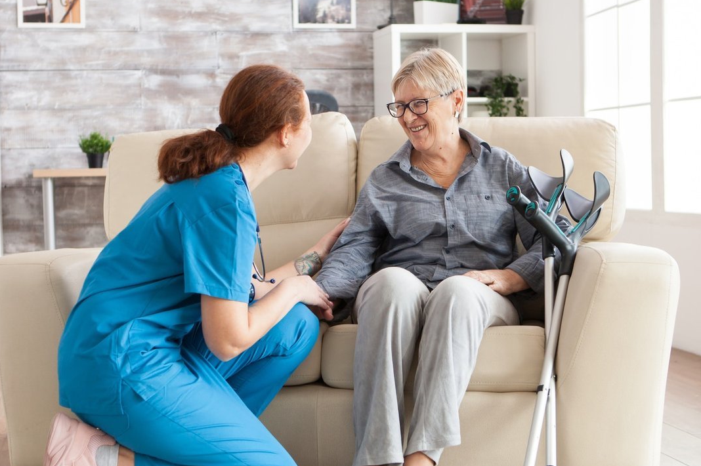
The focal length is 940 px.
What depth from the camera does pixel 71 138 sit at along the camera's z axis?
17.4 ft

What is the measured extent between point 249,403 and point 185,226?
20.9 inches

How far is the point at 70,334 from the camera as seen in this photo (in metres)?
1.96

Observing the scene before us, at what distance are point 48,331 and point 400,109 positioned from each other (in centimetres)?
104

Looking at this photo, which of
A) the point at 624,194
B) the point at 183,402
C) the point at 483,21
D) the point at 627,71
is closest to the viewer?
the point at 183,402

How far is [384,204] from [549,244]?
0.47 m

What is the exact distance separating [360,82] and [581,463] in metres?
3.70

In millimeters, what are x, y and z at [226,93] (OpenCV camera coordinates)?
(-265, -298, 2010)

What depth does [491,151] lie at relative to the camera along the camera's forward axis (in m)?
2.53

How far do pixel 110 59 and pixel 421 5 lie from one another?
178 centimetres

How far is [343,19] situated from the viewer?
217 inches

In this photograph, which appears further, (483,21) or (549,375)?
(483,21)

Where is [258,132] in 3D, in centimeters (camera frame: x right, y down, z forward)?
(-19, -21, 198)

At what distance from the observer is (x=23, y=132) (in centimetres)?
528

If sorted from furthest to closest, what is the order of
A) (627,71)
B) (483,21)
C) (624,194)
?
(483,21)
(627,71)
(624,194)

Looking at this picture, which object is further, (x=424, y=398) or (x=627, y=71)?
(x=627, y=71)

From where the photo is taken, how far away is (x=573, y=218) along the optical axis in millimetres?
2239

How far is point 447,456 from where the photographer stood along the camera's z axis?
2.19m

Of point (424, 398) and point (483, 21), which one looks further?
point (483, 21)

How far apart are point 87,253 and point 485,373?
105cm

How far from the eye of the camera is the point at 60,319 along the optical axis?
86.4 inches

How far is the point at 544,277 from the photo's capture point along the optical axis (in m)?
2.33

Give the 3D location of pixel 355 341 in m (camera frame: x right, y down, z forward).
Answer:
(0.01, 0.25, 2.20)
